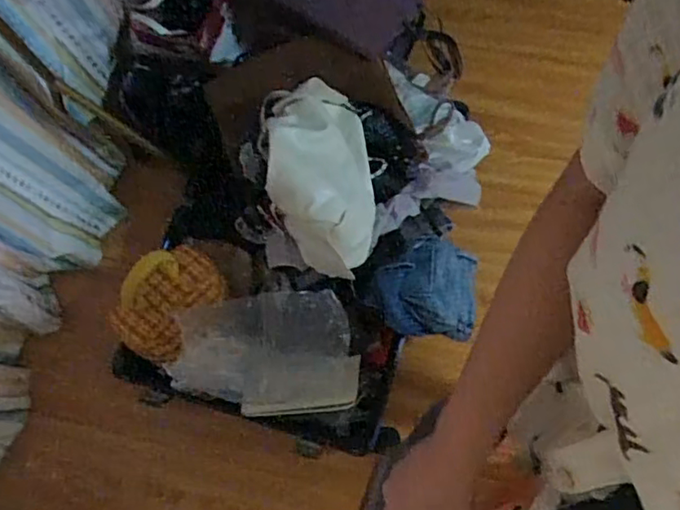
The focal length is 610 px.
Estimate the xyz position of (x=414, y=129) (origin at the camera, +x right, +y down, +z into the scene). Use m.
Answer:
(0.152, -0.256, 1.222)

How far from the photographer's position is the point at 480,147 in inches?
46.89

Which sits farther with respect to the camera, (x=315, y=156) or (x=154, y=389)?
(x=154, y=389)

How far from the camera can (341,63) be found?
135.2 cm

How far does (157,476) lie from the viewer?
127.9cm

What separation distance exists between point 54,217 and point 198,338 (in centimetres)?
46.0

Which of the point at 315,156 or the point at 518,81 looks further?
the point at 518,81

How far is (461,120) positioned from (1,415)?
1.12m

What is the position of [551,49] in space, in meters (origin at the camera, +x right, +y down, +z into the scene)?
(0.469, -0.456, 1.326)

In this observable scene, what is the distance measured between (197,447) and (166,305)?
1.060 feet

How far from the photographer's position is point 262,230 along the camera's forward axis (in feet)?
4.15

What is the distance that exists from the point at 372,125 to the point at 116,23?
70.1cm

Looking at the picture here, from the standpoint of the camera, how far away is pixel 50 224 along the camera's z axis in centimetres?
131.4

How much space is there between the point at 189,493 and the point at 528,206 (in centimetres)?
95.5

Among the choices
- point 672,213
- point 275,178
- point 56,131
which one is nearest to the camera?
point 672,213

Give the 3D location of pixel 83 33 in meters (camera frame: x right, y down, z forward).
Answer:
(-0.589, -0.509, 1.407)

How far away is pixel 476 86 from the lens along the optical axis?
1305 mm

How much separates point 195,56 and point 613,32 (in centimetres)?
95.9

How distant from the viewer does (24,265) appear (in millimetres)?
1344

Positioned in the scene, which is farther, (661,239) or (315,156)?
(315,156)

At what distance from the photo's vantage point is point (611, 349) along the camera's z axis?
0.887 ft

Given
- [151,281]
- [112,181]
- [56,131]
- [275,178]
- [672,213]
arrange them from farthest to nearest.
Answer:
[112,181] → [56,131] → [151,281] → [275,178] → [672,213]

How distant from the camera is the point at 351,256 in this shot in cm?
109.6
